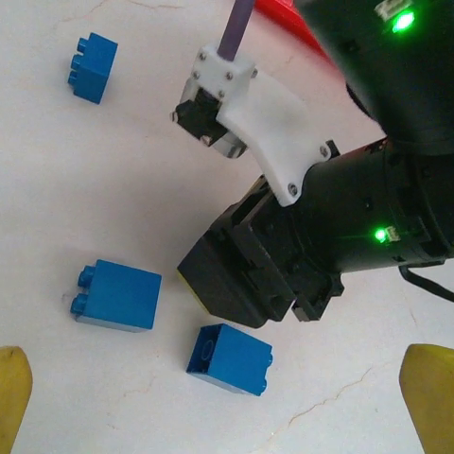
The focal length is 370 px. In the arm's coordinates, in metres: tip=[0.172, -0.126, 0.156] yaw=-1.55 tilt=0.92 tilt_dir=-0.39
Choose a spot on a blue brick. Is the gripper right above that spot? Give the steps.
Blue brick: pixel (91, 65)
Going straight down, the gripper lands at: (97, 367)
Gap right in the image ≈ -0.029 m
Gap up in the image ≈ 0.183 m
Image right, in the arm's axes = (cos(yaw), sin(yaw)) = (cos(-1.55), sin(-1.55)) = (0.021, -1.000)
Image up, in the arm's axes = (-sin(yaw), cos(yaw)) = (1.000, 0.021)
Move = gap right × image right + gap up × image up = -0.029 × (0.021, -1.000) + 0.183 × (1.000, 0.021) = (0.182, 0.033) m
New position = tip + move = (0.172, -0.126) + (0.182, 0.033) = (0.354, -0.093) m
Distance to move = √(0.182² + 0.033²) = 0.185 m
Lined up (within 0.02 m)? 0.185 ≥ 0.02, so no
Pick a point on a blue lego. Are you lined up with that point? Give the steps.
Blue lego: pixel (230, 359)
Going straight down, the gripper lands at: (97, 367)
Gap right in the image ≈ 0.071 m
Gap up in the image ≈ 0.004 m
Image right, in the arm's axes = (cos(yaw), sin(yaw)) = (cos(-1.55), sin(-1.55)) = (0.021, -1.000)
Image up, in the arm's axes = (-sin(yaw), cos(yaw)) = (1.000, 0.021)
Move = gap right × image right + gap up × image up = 0.071 × (0.021, -1.000) + 0.004 × (1.000, 0.021) = (0.005, -0.071) m
New position = tip + move = (0.172, -0.126) + (0.005, -0.071) = (0.177, -0.197) m
Distance to move = √(0.005² + (-0.071)²) = 0.071 m
Lined up (within 0.02 m)? 0.071 ≥ 0.02, so no
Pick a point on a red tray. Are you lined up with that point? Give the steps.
Red tray: pixel (282, 13)
Going straight down, the gripper lands at: (97, 367)
Gap right in the image ≈ 0.140 m
Gap up in the image ≈ 0.326 m
Image right, in the arm's axes = (cos(yaw), sin(yaw)) = (cos(-1.55), sin(-1.55)) = (0.021, -1.000)
Image up, in the arm's axes = (-sin(yaw), cos(yaw)) = (1.000, 0.021)
Move = gap right × image right + gap up × image up = 0.140 × (0.021, -1.000) + 0.326 × (1.000, 0.021) = (0.329, -0.133) m
New position = tip + move = (0.172, -0.126) + (0.329, -0.133) = (0.501, -0.259) m
Distance to move = √(0.329² + (-0.133)²) = 0.355 m
Lined up (within 0.02 m)? 0.355 ≥ 0.02, so no
